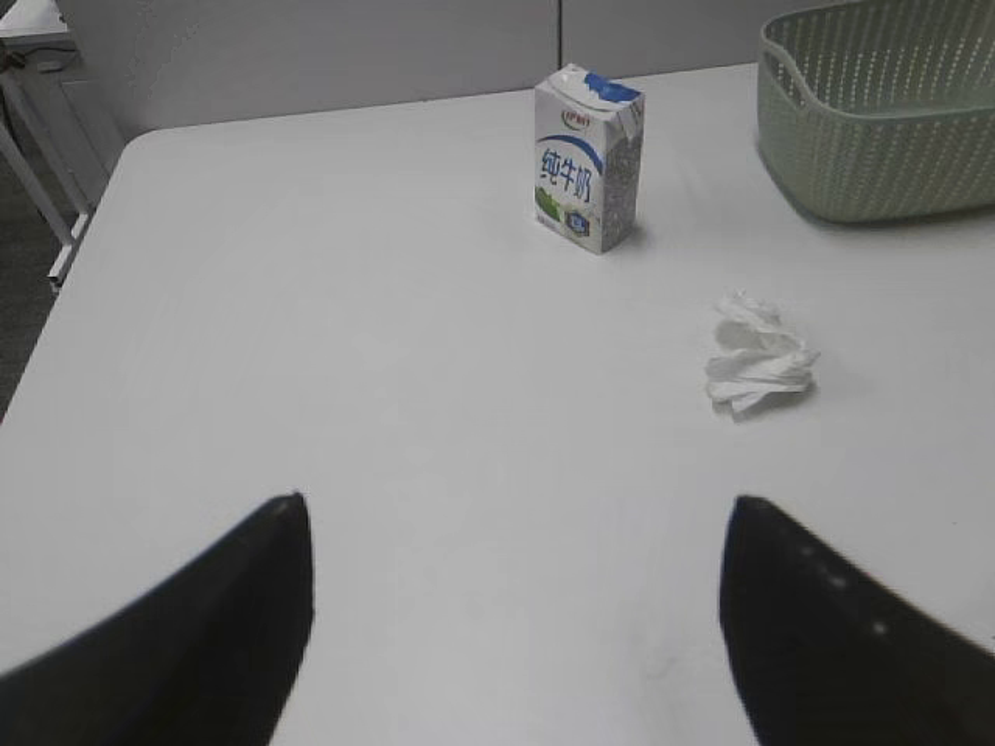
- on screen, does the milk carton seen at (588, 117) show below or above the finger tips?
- Above.
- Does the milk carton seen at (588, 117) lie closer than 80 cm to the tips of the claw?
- Yes.
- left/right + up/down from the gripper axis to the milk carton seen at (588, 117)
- Right 4.9 cm, up 3.8 cm.
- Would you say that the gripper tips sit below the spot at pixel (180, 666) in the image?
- No.
